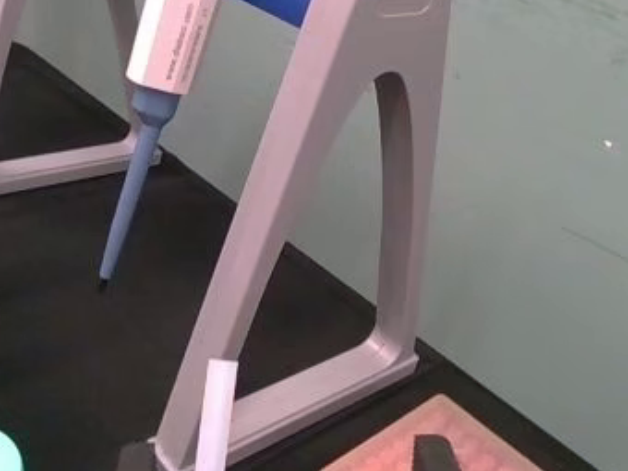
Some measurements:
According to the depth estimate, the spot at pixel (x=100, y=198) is 531 mm from the camera.
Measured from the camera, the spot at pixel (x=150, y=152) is 326 mm away.
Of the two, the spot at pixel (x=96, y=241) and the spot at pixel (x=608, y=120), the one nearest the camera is the spot at pixel (x=96, y=241).
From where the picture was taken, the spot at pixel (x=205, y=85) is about 978 mm away.
